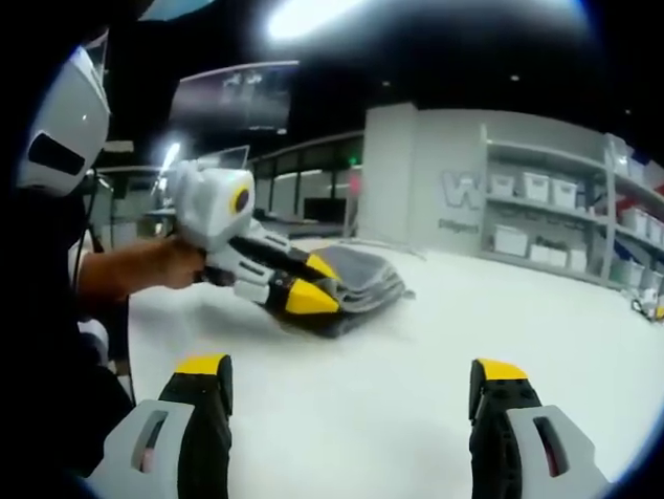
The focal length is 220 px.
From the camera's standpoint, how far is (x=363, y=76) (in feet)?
7.898

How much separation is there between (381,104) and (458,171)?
5.572 ft

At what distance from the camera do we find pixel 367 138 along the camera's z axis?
3215 millimetres

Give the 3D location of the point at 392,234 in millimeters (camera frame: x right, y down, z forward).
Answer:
(844, -216, 3034)

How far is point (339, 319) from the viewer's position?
0.234 m

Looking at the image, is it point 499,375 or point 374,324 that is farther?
point 374,324

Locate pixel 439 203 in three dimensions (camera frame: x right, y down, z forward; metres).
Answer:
(1.366, -0.596, 2.567)

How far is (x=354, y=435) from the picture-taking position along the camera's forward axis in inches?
4.01

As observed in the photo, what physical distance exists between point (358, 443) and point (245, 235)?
21.4 centimetres

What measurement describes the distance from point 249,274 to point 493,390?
0.643 ft

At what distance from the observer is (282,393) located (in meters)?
0.137

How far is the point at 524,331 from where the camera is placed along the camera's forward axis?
0.215 metres

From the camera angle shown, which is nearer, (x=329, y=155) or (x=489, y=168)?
(x=489, y=168)

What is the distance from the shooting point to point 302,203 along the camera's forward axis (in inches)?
175.94

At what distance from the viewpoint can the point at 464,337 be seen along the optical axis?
0.736 ft

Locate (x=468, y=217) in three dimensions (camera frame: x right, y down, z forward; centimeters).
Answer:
(166.0, -40.7, 232.5)

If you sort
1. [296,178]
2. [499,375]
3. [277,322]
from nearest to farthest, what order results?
[499,375] < [277,322] < [296,178]

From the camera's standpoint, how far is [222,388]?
7.4cm

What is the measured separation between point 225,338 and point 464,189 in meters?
2.882

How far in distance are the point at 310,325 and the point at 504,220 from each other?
2732 mm

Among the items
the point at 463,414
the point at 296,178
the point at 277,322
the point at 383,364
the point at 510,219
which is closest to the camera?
the point at 463,414

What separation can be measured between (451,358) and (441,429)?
3.95 inches

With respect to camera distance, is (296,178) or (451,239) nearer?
(451,239)
